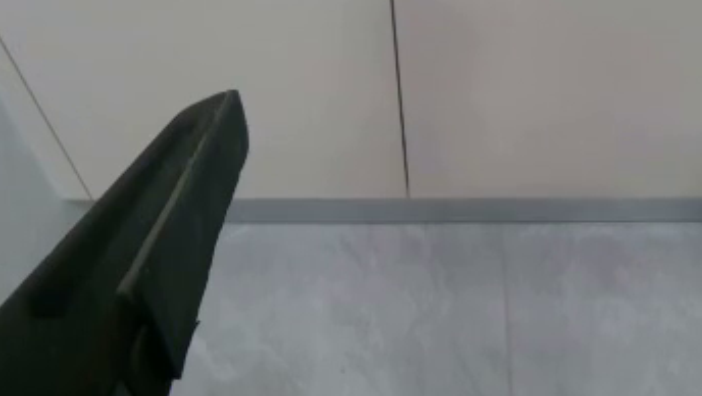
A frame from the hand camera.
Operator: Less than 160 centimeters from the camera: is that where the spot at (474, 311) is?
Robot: Yep
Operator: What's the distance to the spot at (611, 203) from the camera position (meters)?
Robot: 0.932
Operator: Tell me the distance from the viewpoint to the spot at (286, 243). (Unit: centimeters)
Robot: 101.4
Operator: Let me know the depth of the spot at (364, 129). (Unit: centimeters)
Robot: 77.4
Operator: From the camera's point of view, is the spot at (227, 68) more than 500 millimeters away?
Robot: Yep
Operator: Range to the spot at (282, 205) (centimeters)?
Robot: 100.2
